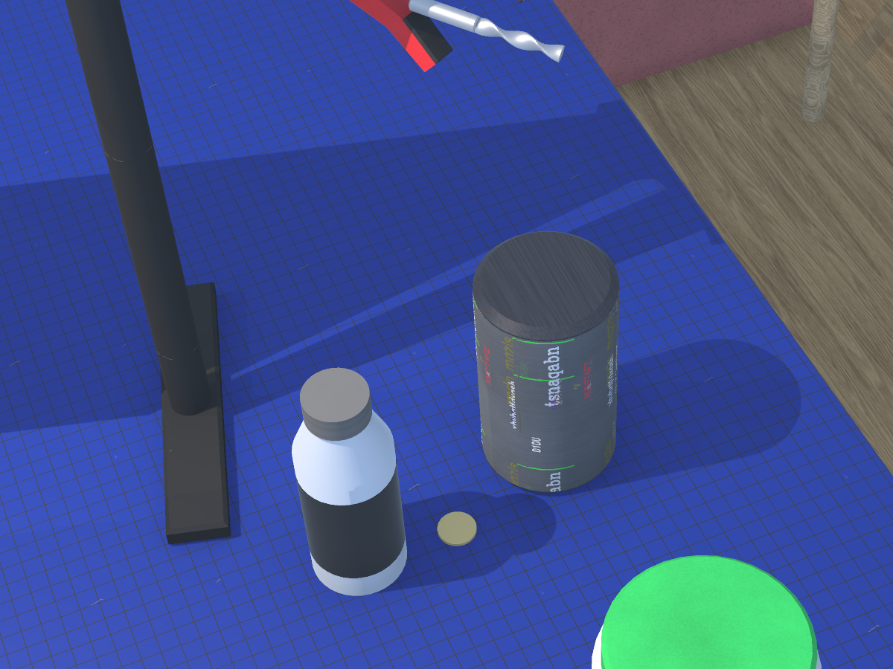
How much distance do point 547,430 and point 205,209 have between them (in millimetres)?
281

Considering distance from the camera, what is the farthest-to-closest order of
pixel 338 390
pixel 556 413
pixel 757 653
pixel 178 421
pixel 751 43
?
pixel 751 43
pixel 178 421
pixel 556 413
pixel 338 390
pixel 757 653

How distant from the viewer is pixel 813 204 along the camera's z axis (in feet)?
7.349

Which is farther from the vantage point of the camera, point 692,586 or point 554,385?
point 554,385

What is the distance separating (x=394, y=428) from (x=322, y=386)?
143mm

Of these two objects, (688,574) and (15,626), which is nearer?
(688,574)

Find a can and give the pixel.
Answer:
(547,359)

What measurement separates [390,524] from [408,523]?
0.054 meters

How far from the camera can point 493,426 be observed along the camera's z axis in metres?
0.905

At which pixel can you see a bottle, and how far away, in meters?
(348, 485), 0.831 meters

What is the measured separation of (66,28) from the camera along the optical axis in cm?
117.5

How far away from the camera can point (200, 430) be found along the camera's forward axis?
0.950 meters

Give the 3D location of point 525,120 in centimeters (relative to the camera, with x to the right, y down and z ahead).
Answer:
(4.6, -12.4, 110.1)

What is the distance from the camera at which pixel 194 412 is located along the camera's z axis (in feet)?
3.132

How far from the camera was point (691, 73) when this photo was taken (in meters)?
2.398

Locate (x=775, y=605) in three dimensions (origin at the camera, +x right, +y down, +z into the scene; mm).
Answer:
(124, 102, 722)

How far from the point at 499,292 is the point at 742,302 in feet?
0.655

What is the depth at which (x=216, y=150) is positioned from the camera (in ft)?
3.601

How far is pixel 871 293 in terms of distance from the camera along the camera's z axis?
84.49 inches
